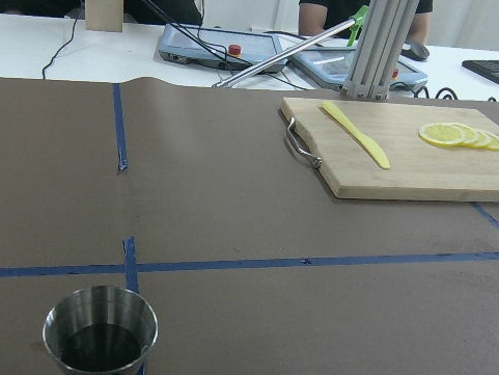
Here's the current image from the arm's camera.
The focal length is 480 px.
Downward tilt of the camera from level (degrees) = 32
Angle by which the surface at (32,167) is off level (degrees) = 0
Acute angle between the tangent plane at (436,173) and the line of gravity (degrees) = 89
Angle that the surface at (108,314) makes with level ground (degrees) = 68
